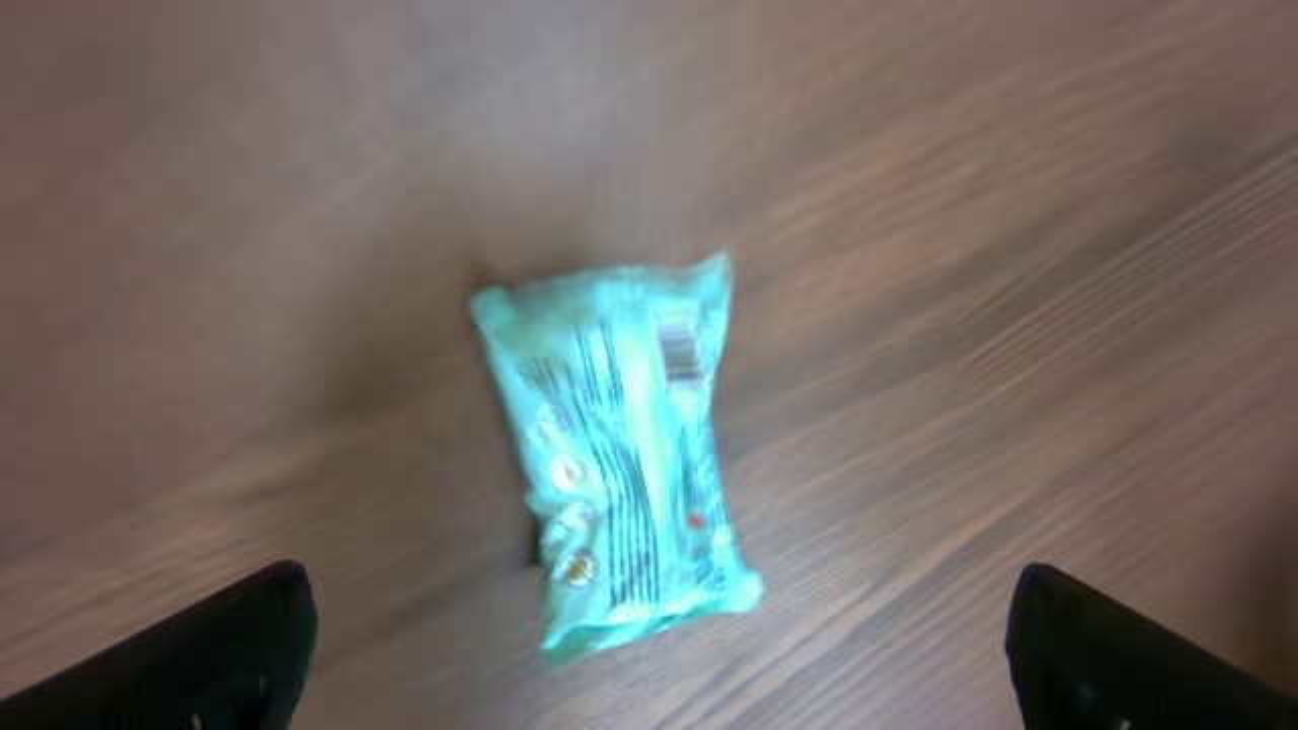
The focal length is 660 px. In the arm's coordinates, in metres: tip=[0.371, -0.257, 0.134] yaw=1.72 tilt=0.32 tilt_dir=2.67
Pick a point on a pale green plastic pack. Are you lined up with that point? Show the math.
Pale green plastic pack: pixel (605, 337)
Spot straight below the gripper: (578, 403)
Gap right in the image: about 0.009 m
Gap up in the image: about 0.020 m
Image right, in the arm's axes = (cos(yaw), sin(yaw)) = (cos(1.72), sin(1.72)) = (-0.149, 0.989)
Image up, in the arm's axes = (-sin(yaw), cos(yaw)) = (-0.989, -0.149)
Move = gap right * image right + gap up * image up = 0.009 * (-0.149, 0.989) + 0.020 * (-0.989, -0.149) = (-0.021, 0.006) m
Goal = tip + move = (0.371, -0.257) + (-0.021, 0.006) = (0.350, -0.251) m
Distance to move = sqrt((-0.021)^2 + 0.006^2) = 0.022 m
Lined up (within 0.02 m)? 0.022 >= 0.02, so no
